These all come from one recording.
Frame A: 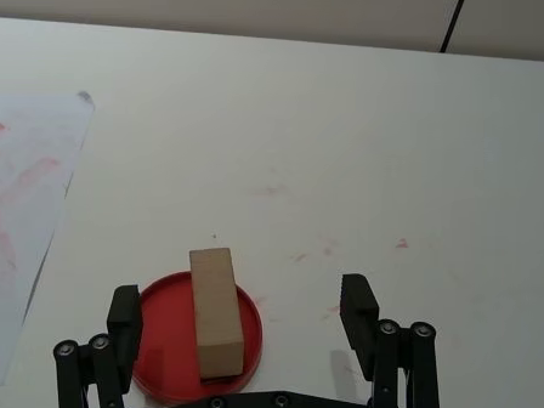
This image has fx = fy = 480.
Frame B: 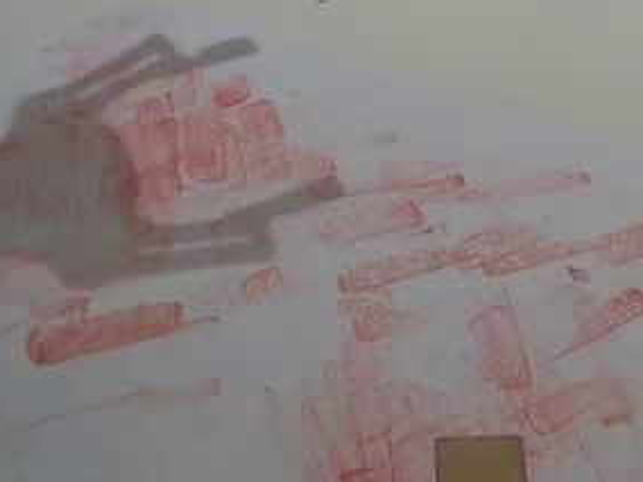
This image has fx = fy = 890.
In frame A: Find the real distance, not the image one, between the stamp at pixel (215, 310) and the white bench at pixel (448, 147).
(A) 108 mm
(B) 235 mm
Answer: (B) 235 mm
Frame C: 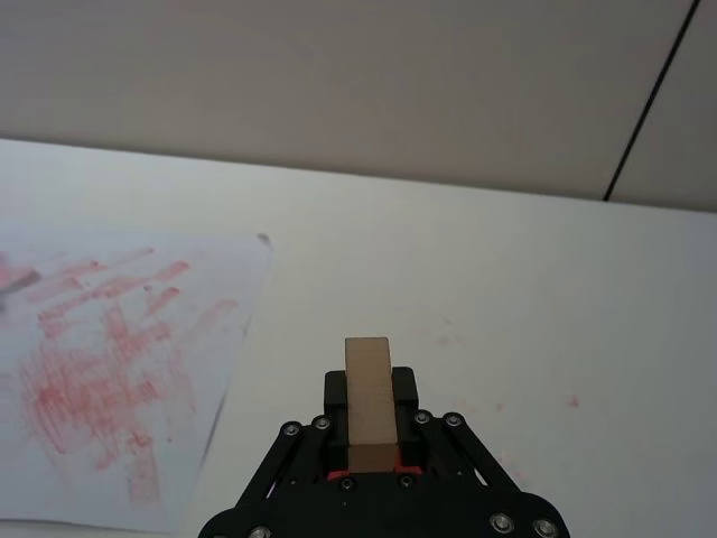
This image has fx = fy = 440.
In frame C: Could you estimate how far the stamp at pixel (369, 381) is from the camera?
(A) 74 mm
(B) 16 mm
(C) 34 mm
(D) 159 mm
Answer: (D) 159 mm
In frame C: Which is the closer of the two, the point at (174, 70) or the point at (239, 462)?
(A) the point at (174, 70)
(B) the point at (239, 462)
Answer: (B) the point at (239, 462)
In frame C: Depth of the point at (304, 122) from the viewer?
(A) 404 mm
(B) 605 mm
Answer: (A) 404 mm
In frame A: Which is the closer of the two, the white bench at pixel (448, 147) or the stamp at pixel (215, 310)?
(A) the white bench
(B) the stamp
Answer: (B) the stamp
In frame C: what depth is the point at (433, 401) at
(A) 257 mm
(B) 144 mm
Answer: (A) 257 mm
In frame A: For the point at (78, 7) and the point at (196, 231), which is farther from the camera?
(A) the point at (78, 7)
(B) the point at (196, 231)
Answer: (A) the point at (78, 7)
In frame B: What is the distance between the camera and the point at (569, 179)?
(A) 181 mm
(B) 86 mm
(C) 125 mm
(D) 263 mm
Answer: (D) 263 mm
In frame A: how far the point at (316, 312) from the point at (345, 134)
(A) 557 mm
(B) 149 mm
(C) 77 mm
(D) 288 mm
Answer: (B) 149 mm
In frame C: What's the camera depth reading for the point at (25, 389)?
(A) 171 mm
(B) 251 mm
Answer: (B) 251 mm
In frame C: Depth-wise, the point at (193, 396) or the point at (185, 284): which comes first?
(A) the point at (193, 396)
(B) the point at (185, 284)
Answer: (A) the point at (193, 396)
